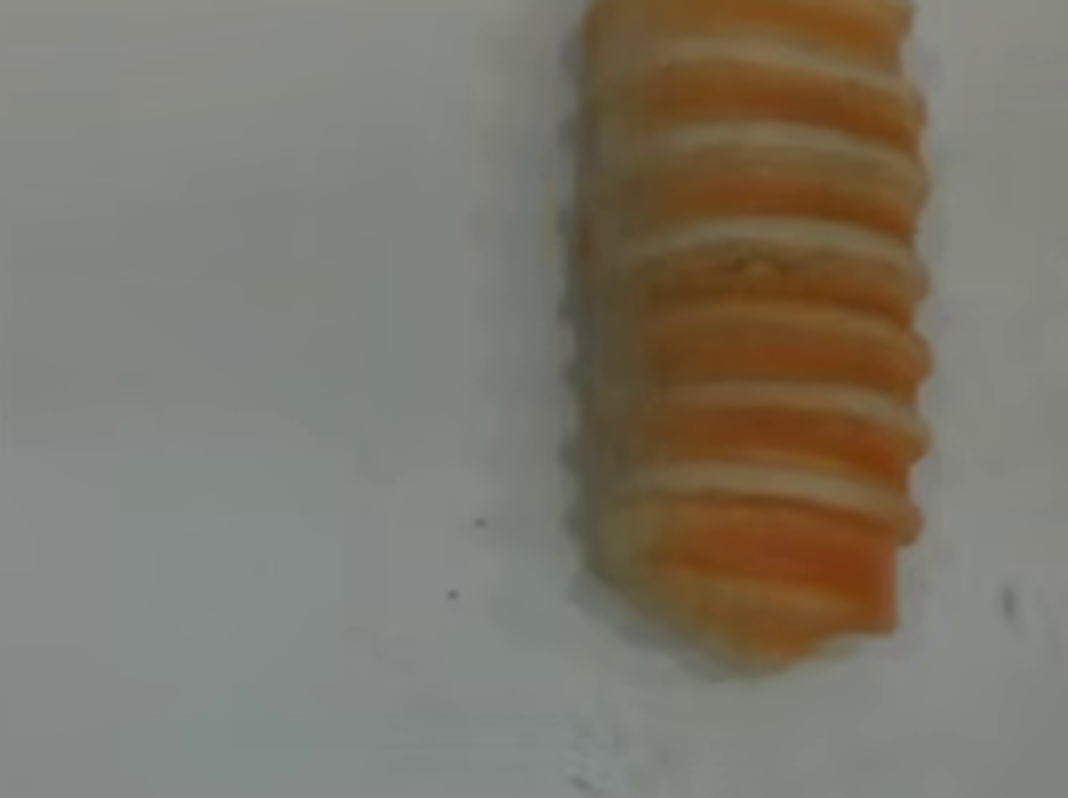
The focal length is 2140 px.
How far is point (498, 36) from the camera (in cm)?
42.4
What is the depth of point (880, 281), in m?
0.387
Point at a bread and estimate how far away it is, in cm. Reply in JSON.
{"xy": [758, 180], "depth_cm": 38.3}
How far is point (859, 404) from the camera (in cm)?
37.7
